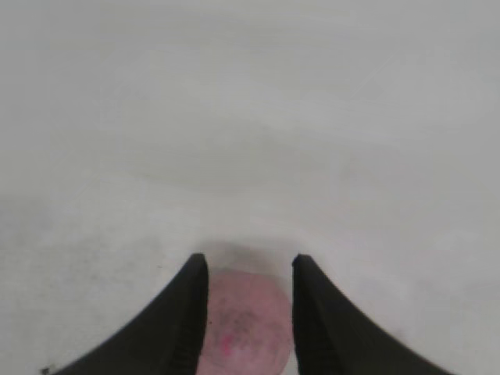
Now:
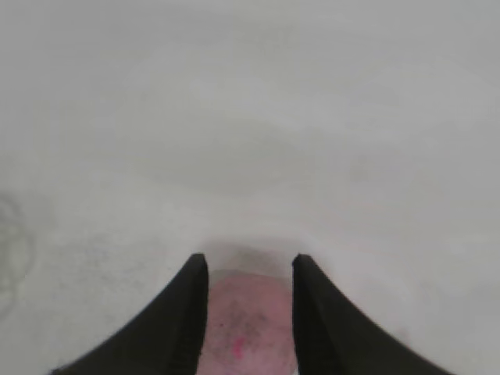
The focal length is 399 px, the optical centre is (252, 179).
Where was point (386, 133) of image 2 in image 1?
[376, 130]
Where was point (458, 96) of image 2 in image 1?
[447, 93]
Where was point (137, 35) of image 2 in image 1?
[127, 32]
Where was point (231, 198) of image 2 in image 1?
[222, 196]
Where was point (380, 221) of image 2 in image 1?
[371, 218]
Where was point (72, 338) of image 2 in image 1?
[61, 339]
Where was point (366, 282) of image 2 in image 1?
[357, 279]
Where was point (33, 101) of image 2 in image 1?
[20, 99]
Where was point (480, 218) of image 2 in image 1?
[469, 214]
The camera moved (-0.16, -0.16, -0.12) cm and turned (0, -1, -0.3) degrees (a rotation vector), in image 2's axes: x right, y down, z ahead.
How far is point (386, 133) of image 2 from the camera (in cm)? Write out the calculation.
Same point in image 1: (376, 130)
Lens distortion: small
Corrected for the turn = (376, 130) rotated by (0, 1, 0.3) degrees = (384, 130)
Parallax in y = 130 - 133 = -3 px, too small to triangulate
Estimated depth ~ 26.4 cm
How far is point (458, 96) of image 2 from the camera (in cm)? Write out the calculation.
Same point in image 1: (447, 93)
Lens distortion: small
Corrected for the turn = (447, 93) rotated by (0, 1, 0.3) degrees = (456, 93)
Parallax in y = 93 - 96 = -3 px, too small to triangulate
Estimated depth ~ 27.0 cm
